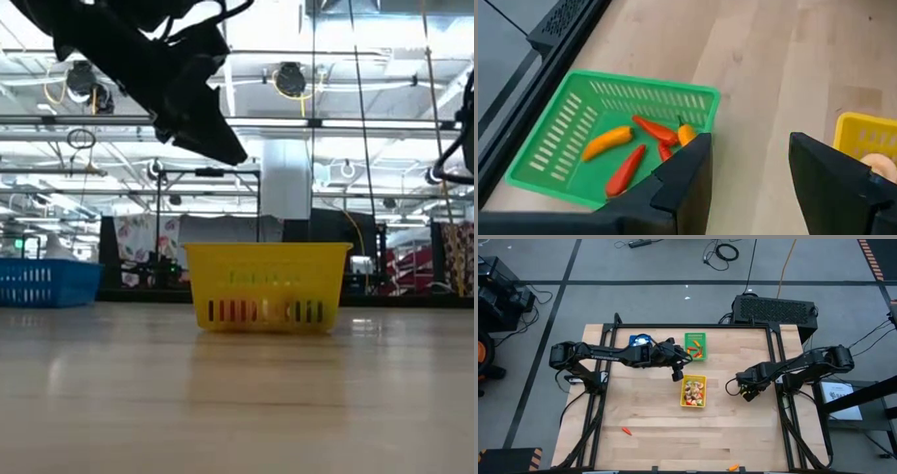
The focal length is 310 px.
<question>Pick the farther one: point (610,121) or point (800,124). Return JSON.</question>
<answer>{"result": "point (610,121)"}</answer>
<question>Tell me the distance from the viewpoint to the green basket at (619,136). Report lengths in centimetres. Return JSON.</question>
<answer>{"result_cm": 30.6}</answer>
<question>How far does point (729,207) lie from the point of view of this shot? Report lengths in centimetres. Return JSON.</question>
<answer>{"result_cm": 26.2}</answer>
